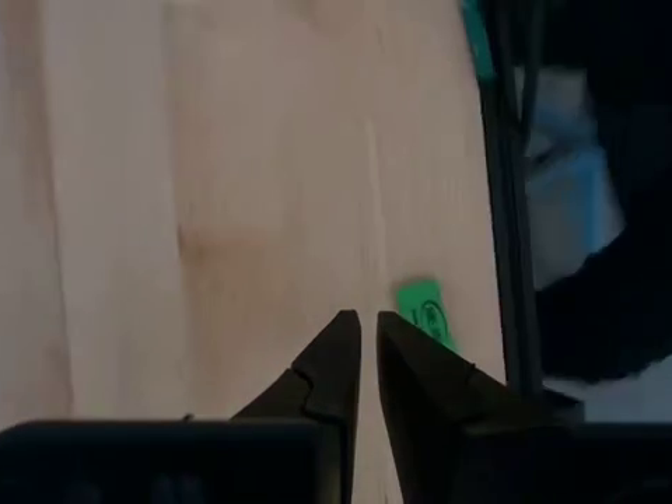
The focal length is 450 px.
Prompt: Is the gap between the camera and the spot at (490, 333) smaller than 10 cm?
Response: no

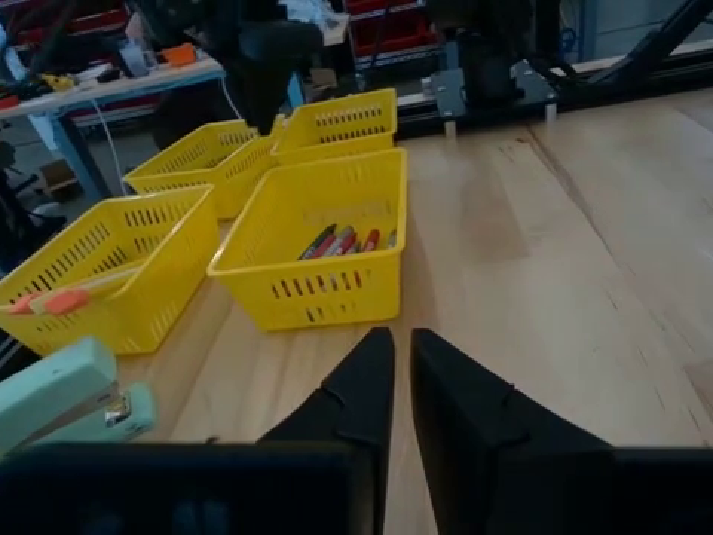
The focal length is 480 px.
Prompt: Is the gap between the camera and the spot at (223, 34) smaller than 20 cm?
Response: no

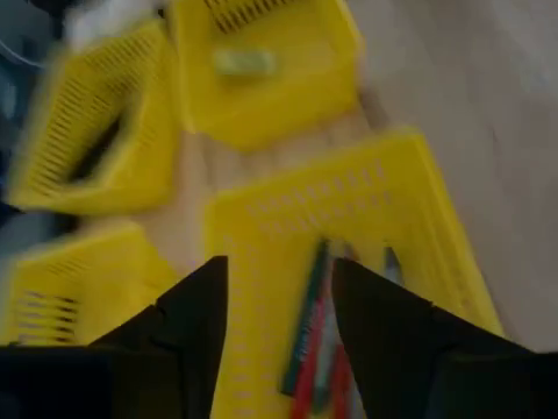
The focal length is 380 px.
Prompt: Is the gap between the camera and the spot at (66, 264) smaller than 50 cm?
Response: yes

